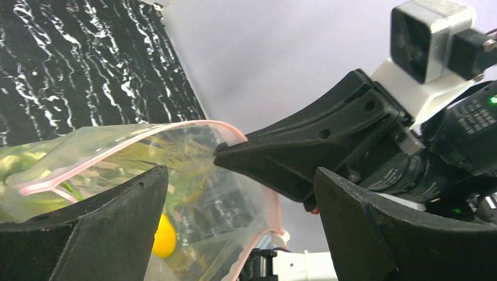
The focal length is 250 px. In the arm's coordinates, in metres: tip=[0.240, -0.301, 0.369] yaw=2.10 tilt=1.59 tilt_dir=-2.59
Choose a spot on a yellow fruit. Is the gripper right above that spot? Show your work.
Yellow fruit: pixel (166, 240)
Spot straight below the gripper: (18, 271)
Offset right in the picture ≈ 0.082 m
Offset up in the picture ≈ 0.023 m
Picture right, in the arm's axes = (cos(yaw), sin(yaw)) = (cos(2.10), sin(2.10)) = (-0.505, 0.863)
Picture up, in the arm's axes = (-sin(yaw), cos(yaw)) = (-0.863, -0.505)
Move = offset right × picture right + offset up × picture up = 0.082 × (-0.505, 0.863) + 0.023 × (-0.863, -0.505) = (-0.061, 0.059) m
Target = tip + move = (0.240, -0.301) + (-0.061, 0.059) = (0.179, -0.242) m
Length of the move = √((-0.061)² + 0.059²) = 0.085 m
Lined up (within 0.02 m)? 0.085 ≥ 0.02, so no
